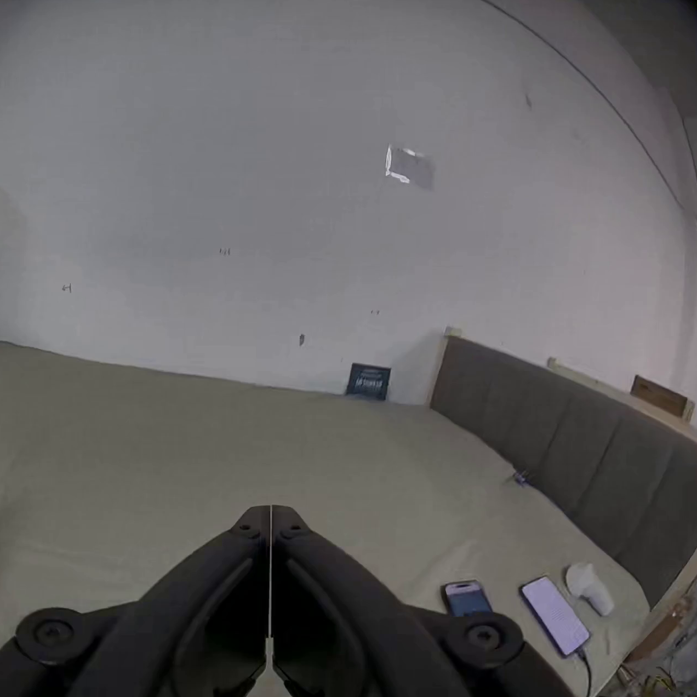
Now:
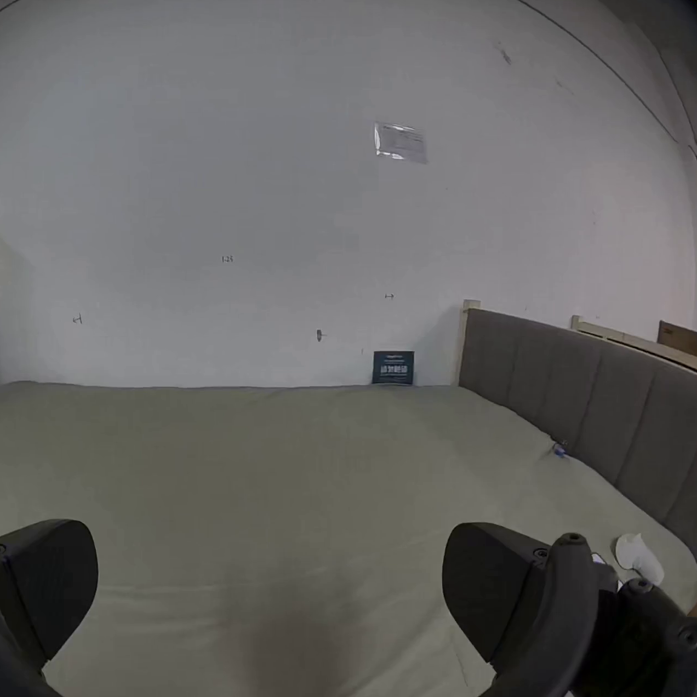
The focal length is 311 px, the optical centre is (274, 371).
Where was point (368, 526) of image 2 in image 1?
[328, 524]
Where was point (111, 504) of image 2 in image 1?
[79, 472]
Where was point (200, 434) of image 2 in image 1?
[173, 417]
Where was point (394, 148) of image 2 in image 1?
[402, 171]
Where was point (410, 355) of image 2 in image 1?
[386, 371]
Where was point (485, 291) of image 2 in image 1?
[468, 321]
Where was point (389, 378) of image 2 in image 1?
[363, 391]
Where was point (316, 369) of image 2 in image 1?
[293, 372]
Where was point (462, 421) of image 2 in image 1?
[428, 440]
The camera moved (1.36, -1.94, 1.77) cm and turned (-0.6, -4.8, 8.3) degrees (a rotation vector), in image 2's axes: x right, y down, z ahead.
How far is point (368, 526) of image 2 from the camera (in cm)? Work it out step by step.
Same point in image 1: (328, 524)
Lens distortion: too large to triangulate
Depth by eye ≈ 45.3 cm
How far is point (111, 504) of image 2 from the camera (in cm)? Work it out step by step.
Same point in image 1: (79, 472)
Lens distortion: too large to triangulate
Depth by eye ≈ 48.6 cm
